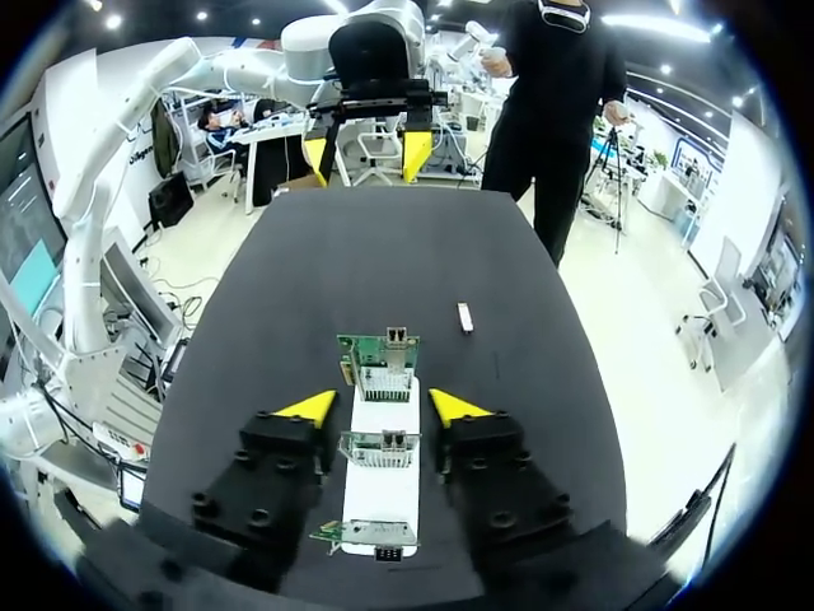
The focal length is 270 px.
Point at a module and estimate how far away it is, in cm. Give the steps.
Position in the image: (377, 363)
Edge pixels: (340, 364), (415, 364)
Apparent size = 415 - 340 = 75 px
Actual size ≈ 6.8 cm
Depth = focal length * actual size / apparent size = 270 * 6.8 / 75 = 24.5 cm
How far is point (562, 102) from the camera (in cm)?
61.9
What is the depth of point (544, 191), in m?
0.957
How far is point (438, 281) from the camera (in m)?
0.447
